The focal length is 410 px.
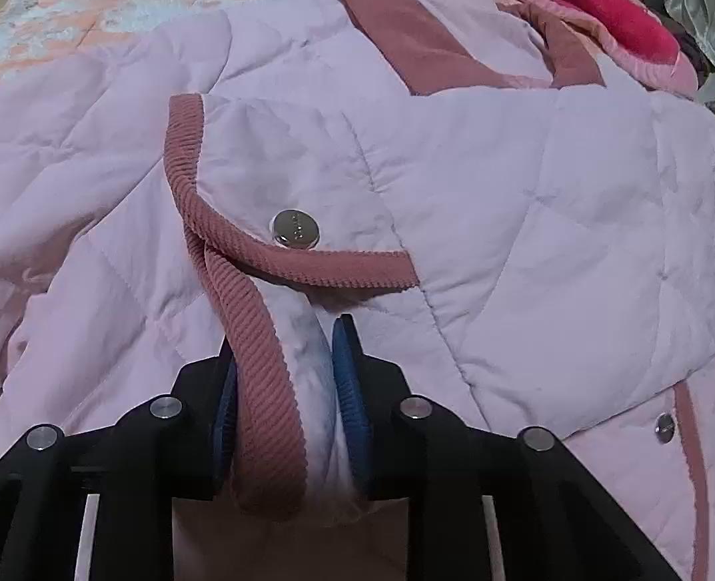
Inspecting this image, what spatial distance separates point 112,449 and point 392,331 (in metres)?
0.08

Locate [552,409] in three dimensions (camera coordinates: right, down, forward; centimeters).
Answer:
(5.9, 3.7, 11.1)

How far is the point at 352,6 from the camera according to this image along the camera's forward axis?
0.22 meters

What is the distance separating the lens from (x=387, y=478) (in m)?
0.07

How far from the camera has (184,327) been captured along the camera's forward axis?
122mm

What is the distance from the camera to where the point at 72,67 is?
15.5 cm

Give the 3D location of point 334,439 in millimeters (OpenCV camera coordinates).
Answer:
(-4, 35, 92)

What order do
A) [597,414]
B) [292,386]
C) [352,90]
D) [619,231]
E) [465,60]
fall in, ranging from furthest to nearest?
[465,60]
[352,90]
[619,231]
[597,414]
[292,386]

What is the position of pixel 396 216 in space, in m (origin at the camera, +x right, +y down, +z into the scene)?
(0.013, -0.024, 0.134)

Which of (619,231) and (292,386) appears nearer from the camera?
(292,386)

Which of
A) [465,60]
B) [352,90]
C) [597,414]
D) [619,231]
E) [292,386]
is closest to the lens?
[292,386]

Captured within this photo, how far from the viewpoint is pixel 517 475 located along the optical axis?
6.8 cm

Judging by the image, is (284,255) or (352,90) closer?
(284,255)

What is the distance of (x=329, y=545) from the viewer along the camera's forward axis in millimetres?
105

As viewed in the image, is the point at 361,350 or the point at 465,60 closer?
the point at 361,350

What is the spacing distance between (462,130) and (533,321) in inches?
3.42

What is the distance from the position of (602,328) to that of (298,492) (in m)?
0.11

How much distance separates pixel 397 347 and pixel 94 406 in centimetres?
9.1

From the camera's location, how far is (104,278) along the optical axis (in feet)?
0.38

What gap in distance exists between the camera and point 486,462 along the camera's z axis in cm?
7.4

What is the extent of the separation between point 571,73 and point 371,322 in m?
0.28

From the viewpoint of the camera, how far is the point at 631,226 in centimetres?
15.0

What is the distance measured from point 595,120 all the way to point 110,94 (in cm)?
25.2
